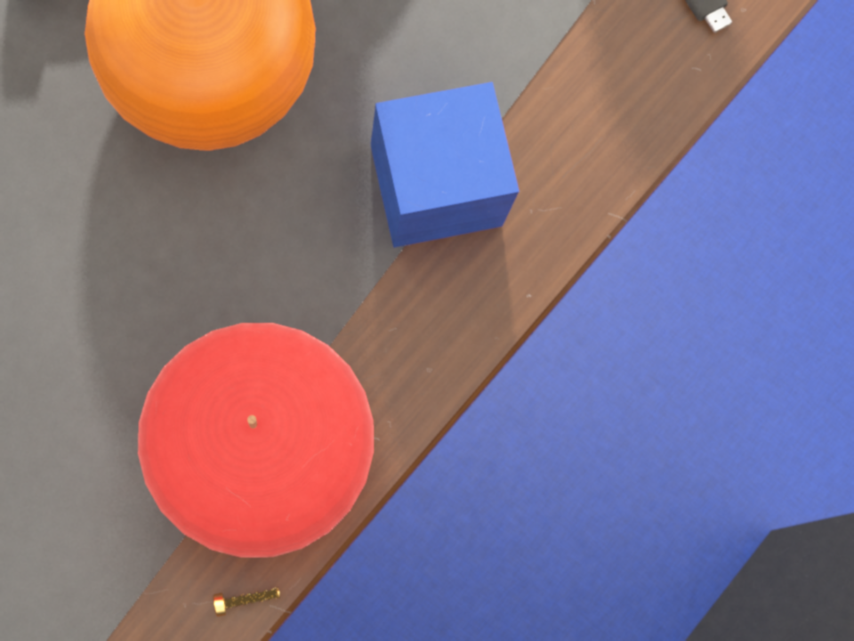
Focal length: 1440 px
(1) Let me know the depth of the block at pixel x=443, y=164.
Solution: Approx. 47.9 centimetres
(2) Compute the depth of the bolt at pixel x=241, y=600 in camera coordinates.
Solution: Approx. 48.1 centimetres
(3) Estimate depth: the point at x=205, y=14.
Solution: Approx. 45.4 centimetres
